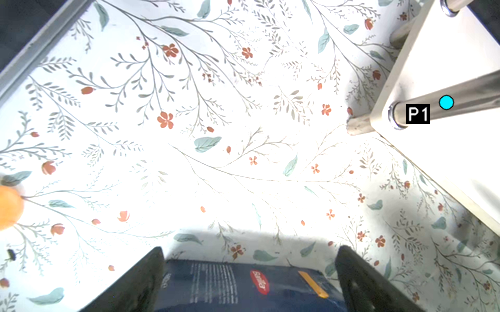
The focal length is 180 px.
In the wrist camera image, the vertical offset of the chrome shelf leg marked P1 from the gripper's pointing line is 6.0 cm up.
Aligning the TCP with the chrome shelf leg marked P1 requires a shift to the right.
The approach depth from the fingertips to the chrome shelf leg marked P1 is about 8.6 cm.
